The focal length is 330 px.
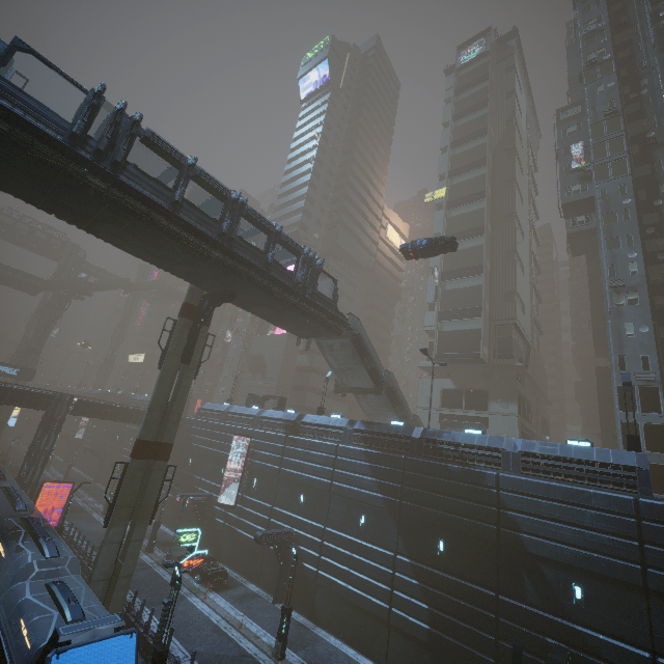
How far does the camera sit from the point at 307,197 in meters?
60.0

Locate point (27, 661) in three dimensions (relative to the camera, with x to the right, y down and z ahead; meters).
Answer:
(-10.54, 11.40, 11.49)

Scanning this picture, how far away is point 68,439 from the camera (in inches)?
2494

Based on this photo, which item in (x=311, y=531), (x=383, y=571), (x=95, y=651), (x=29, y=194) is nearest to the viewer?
(x=95, y=651)

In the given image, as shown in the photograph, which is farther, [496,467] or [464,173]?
[464,173]

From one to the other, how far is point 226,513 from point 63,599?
20.8 m

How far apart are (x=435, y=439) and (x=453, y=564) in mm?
7082

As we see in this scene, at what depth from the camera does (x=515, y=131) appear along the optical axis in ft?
165

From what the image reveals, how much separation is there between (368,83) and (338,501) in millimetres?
81859

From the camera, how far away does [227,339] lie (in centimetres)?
6800

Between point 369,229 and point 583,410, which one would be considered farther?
point 583,410

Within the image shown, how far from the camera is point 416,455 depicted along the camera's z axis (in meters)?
23.1

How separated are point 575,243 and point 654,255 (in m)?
13.7

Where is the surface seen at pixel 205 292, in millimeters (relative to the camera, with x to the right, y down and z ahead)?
(-9166, -2904, 24141)

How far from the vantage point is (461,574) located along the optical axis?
18.9 m

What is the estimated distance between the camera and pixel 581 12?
144ft

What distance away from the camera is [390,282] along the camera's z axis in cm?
7362

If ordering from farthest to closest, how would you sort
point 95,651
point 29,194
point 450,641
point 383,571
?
point 383,571 → point 450,641 → point 29,194 → point 95,651

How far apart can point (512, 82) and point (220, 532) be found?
247 feet

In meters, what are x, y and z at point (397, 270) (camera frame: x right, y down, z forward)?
(15.73, -14.74, 79.25)

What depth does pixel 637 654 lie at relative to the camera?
13977 millimetres

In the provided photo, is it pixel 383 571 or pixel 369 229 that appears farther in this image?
pixel 369 229

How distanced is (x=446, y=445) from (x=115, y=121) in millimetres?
24972
